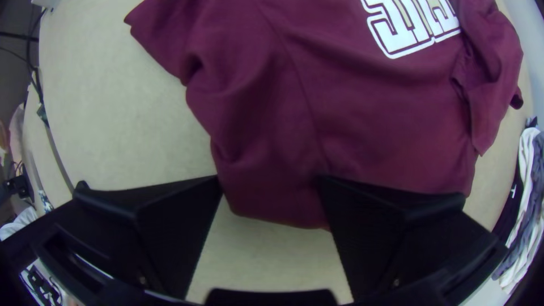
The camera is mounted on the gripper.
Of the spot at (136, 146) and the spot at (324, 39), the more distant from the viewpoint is the spot at (136, 146).
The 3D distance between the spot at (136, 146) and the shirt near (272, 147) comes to 9.9 centimetres.
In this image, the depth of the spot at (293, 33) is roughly 9.1 centimetres.
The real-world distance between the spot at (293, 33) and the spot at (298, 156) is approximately 6.4 centimetres.
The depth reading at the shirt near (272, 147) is 9.6 centimetres.
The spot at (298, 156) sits 9.8 centimetres from the camera.
